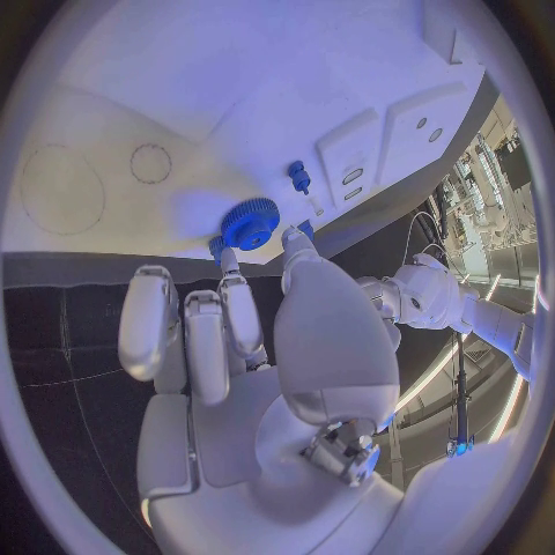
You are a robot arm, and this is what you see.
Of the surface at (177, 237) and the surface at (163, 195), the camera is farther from the surface at (177, 237).
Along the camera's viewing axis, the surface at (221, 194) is eleven centimetres out.
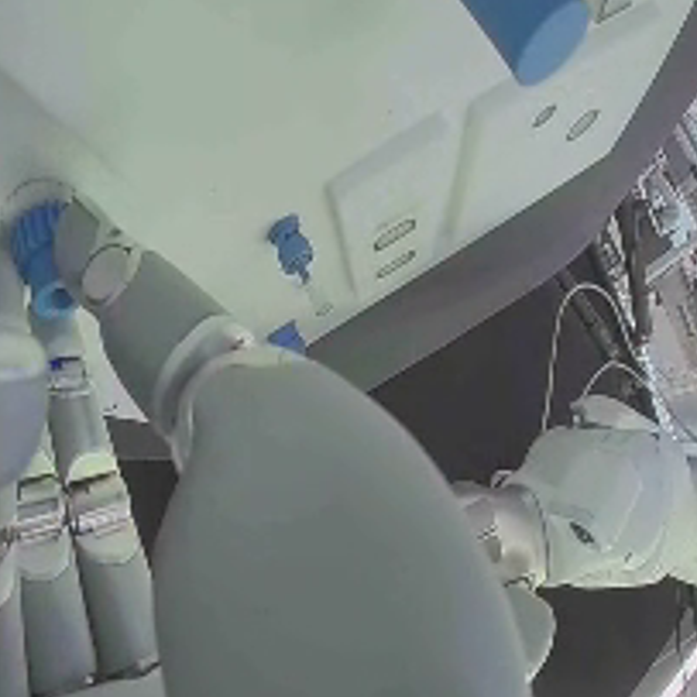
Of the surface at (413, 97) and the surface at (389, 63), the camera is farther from the surface at (413, 97).
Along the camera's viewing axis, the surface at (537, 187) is thirty-one centimetres out.
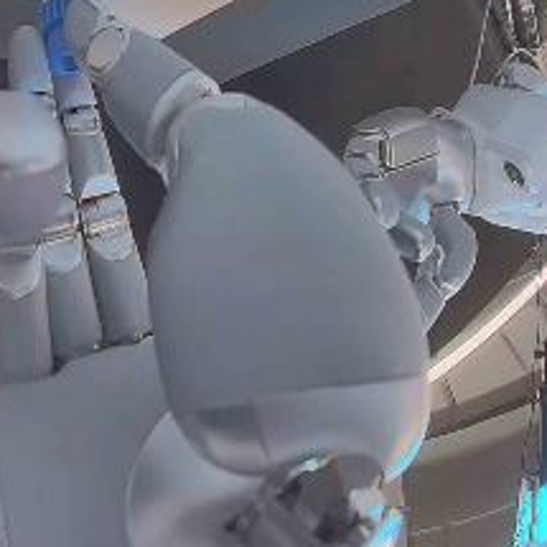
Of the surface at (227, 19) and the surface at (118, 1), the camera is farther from the surface at (227, 19).
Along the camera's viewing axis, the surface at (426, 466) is two hundred eighty-six centimetres out.
